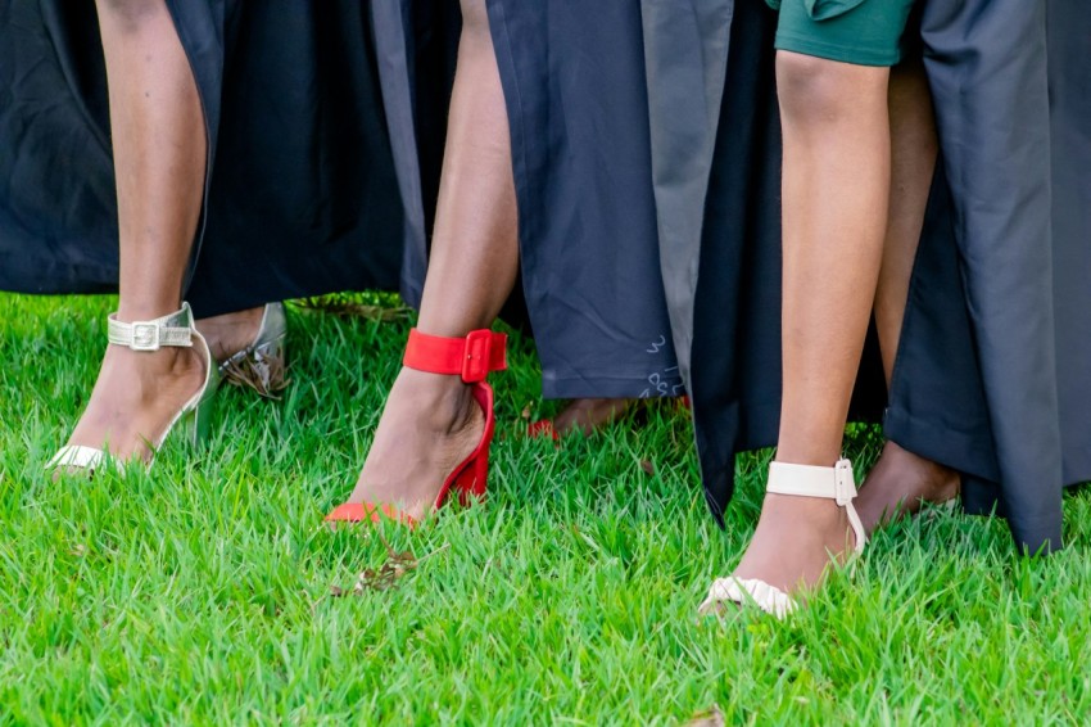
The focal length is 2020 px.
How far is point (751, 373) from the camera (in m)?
1.609
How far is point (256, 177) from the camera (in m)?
1.949
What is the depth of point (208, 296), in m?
1.955
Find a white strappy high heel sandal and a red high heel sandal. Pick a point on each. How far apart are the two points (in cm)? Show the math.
White strappy high heel sandal: pixel (148, 343), depth ~ 174.8 cm
Red high heel sandal: pixel (475, 375), depth ~ 164.3 cm
Difference across the image ~ 28.8 cm
Depth difference = 174.8 - 164.3 = 10.5 cm
Total distance = sqrt(difference across the image**2 + depth difference**2) = sqrt(28.8**2 + 10.5**2) = 30.7 cm
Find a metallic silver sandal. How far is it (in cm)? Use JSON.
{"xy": [262, 356], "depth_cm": 197.0}
